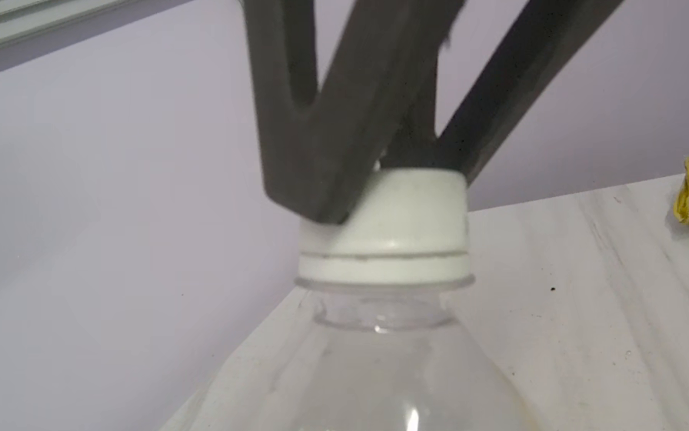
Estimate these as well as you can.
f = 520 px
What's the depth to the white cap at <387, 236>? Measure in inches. Approx. 3.0 inches.
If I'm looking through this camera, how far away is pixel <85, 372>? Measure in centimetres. Approx. 53.5 centimetres.
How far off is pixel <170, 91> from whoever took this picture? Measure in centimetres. Approx. 65.1 centimetres.
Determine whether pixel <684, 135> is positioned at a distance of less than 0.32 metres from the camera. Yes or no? No.
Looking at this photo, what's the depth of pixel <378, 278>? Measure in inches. Approx. 3.1 inches.
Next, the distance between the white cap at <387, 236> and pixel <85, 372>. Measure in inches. Approx. 21.6 inches.
